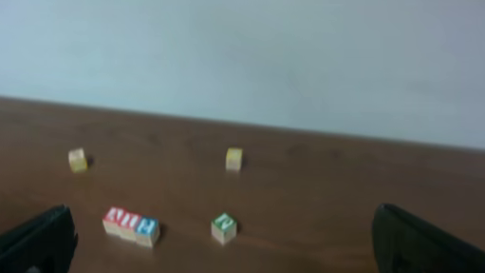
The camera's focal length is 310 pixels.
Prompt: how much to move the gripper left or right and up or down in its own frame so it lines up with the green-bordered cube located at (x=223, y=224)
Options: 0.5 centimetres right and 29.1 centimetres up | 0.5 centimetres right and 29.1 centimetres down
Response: 0.5 centimetres right and 29.1 centimetres down

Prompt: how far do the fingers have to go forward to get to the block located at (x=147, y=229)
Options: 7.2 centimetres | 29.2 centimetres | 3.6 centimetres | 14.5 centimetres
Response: 29.2 centimetres

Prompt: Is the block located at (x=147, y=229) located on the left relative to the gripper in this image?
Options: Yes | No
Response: Yes

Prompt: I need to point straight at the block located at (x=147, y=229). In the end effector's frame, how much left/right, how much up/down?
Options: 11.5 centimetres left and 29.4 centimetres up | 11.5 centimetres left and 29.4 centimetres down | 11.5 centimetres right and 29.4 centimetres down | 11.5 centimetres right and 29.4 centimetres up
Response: 11.5 centimetres left and 29.4 centimetres down

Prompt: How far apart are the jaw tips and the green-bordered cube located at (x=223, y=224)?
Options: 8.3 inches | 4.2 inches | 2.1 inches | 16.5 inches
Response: 16.5 inches

